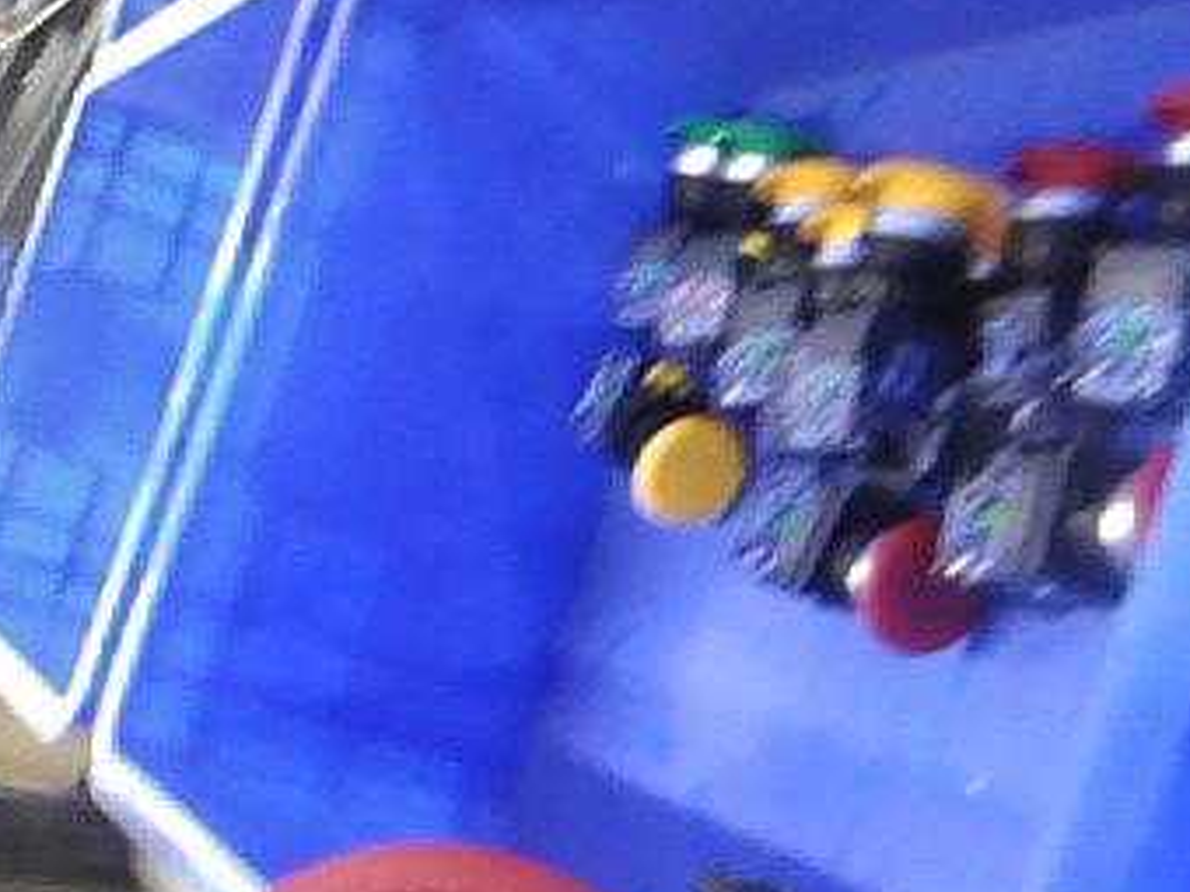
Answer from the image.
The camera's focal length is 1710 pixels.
What's the distance from my viewpoint to the yellow button @ (x=691, y=473) (cm)?
Answer: 54.9 cm.
the yellow button @ (x=691, y=473), width
Report lengths in cm.
Answer: 3.5 cm.
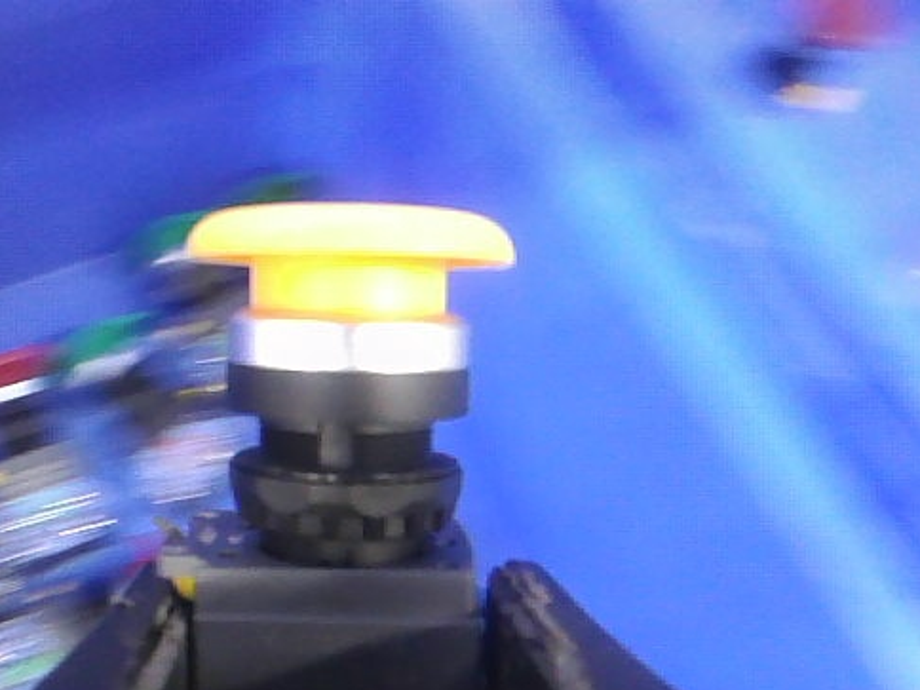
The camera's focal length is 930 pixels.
What's the distance from my viewpoint to the yellow button @ (x=329, y=261) (cm)?
Answer: 10.7 cm.
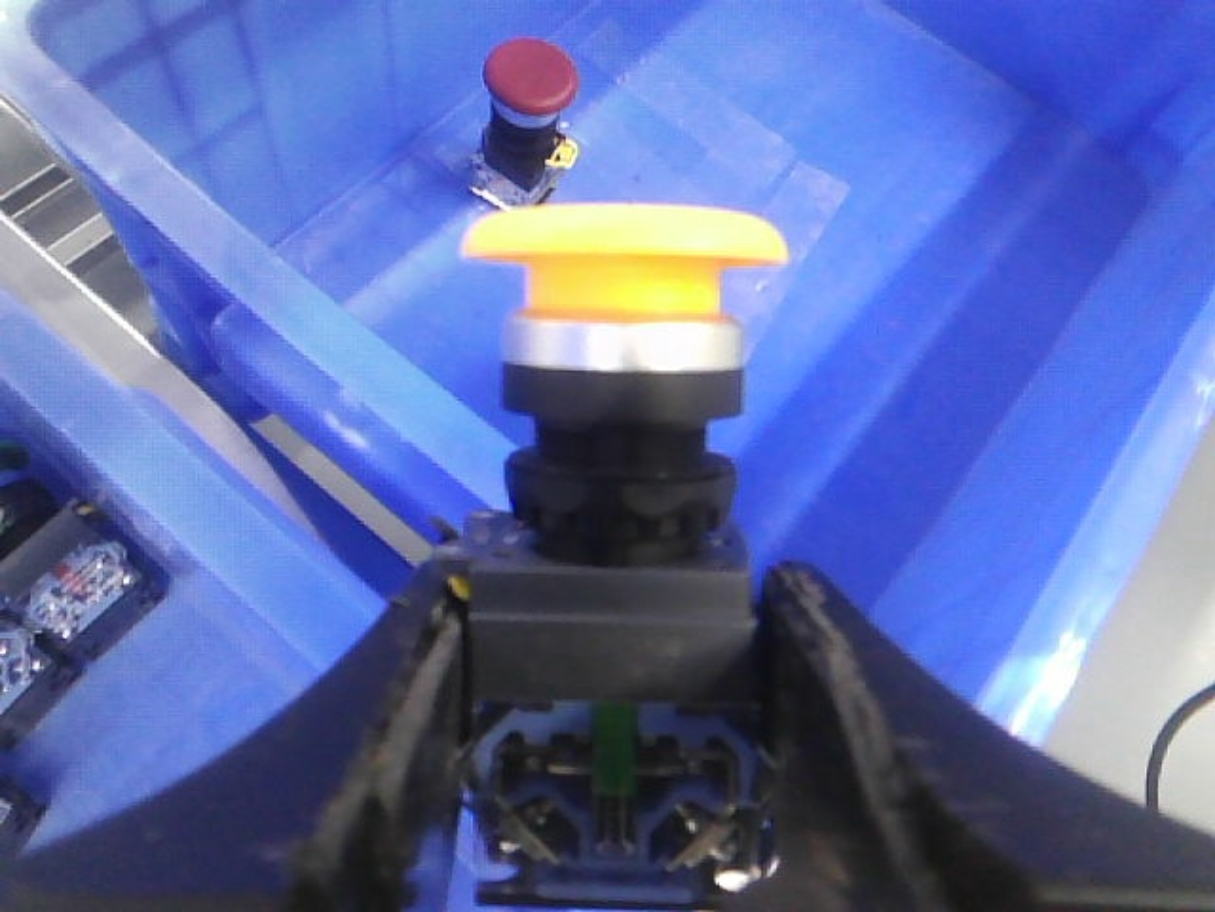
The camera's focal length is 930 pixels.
What's the distance from my viewpoint to the red button @ (x=528, y=71) (cm)?
Answer: 35.2 cm.
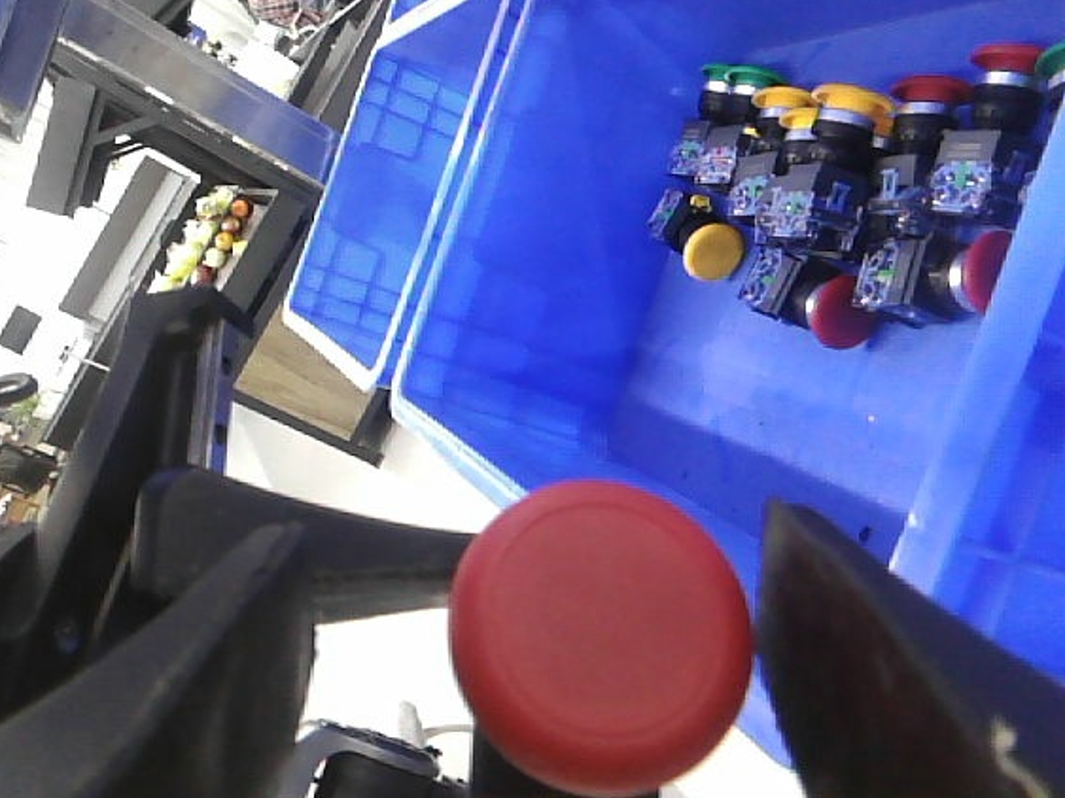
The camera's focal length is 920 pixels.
What's the distance from my viewpoint to the yellow button @ (x=715, y=248) (cm)?
Answer: 55.1 cm.
